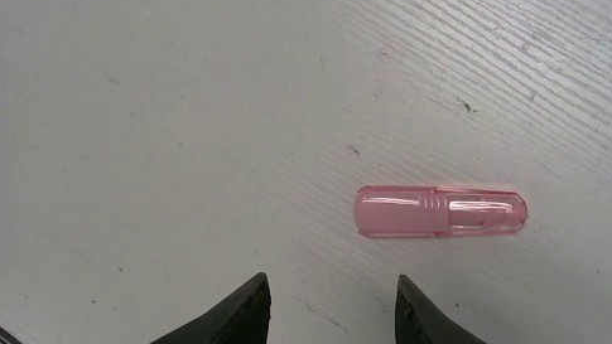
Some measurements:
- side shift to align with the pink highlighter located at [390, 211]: 25 millimetres right.
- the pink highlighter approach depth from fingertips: 87 millimetres.
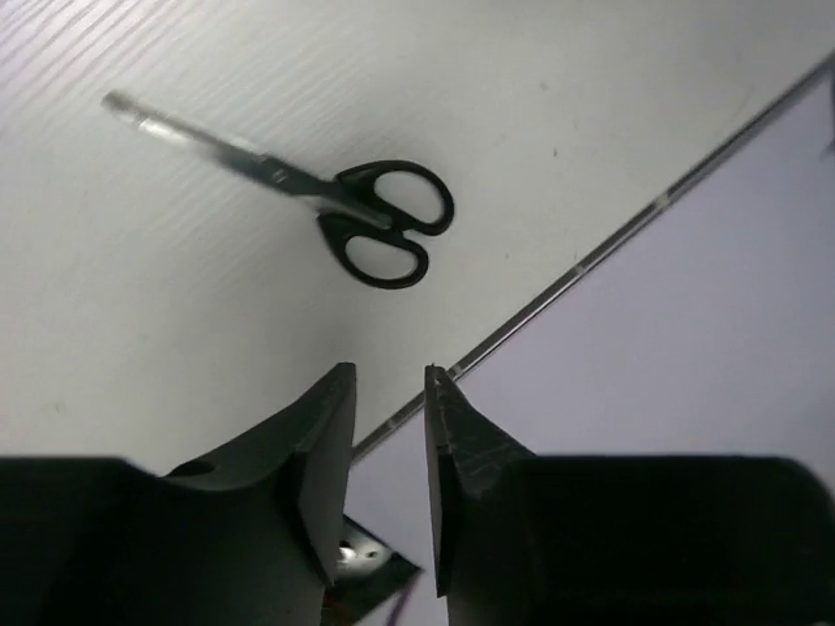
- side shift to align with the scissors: 21 millimetres left.
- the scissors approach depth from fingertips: 111 millimetres.
